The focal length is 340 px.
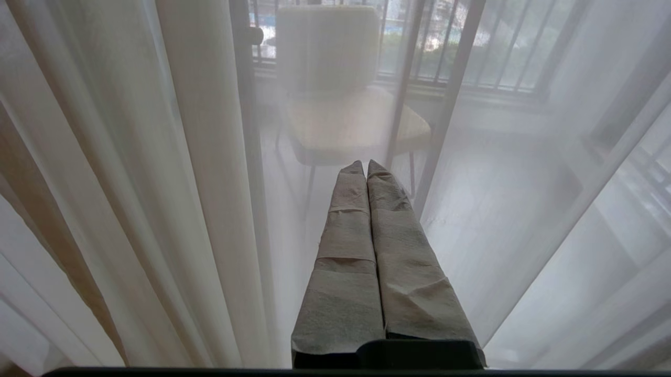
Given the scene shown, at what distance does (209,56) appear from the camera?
313mm

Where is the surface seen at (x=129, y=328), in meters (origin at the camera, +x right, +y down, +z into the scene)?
(-0.362, 0.236, 0.593)

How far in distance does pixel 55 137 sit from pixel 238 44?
20.9cm

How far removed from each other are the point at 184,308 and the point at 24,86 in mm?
450

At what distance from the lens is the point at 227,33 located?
0.31 metres

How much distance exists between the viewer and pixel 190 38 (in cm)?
30.2

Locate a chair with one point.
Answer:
(335,84)

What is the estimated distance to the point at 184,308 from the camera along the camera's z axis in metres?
0.63

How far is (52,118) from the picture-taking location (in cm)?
32.6

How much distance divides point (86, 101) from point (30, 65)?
0.152 ft

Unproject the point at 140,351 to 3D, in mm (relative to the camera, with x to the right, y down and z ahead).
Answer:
(-378, 306, 653)

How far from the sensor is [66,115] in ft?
1.09

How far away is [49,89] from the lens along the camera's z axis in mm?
310

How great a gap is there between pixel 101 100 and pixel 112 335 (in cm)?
46.3

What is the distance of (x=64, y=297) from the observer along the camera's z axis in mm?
510
